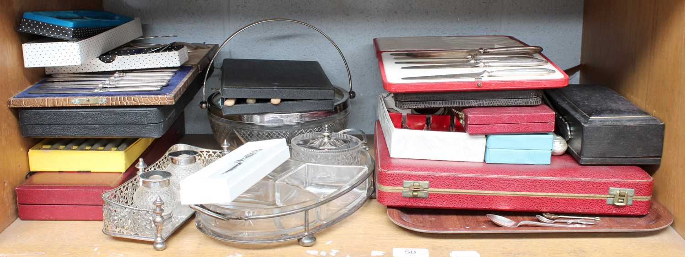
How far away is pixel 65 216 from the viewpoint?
944 mm

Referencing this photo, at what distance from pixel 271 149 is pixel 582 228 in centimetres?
48

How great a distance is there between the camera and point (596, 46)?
1.24 metres

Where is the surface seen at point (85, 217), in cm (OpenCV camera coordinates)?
(-40, 14, 94)

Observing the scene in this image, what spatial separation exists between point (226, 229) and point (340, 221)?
0.58ft

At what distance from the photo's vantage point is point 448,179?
90cm

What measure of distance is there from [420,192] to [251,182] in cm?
26

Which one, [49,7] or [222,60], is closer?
[49,7]

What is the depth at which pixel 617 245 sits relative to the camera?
34.4 inches

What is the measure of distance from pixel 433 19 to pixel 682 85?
0.57m

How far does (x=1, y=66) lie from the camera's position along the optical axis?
0.89m

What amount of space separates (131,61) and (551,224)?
73 centimetres

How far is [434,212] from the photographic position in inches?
37.6

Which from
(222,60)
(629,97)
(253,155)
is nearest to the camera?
(253,155)

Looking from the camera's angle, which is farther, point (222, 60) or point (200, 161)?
point (222, 60)

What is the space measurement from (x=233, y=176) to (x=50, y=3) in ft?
1.71

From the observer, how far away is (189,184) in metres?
0.79

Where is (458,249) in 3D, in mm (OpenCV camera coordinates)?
(166, 174, 858)

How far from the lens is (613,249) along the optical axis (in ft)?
2.82

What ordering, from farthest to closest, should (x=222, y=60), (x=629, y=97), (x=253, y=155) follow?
(x=222, y=60) → (x=629, y=97) → (x=253, y=155)

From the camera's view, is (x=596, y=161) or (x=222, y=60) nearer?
(x=596, y=161)

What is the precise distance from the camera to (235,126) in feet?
3.67

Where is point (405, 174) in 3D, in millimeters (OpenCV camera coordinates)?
(95, 69, 905)
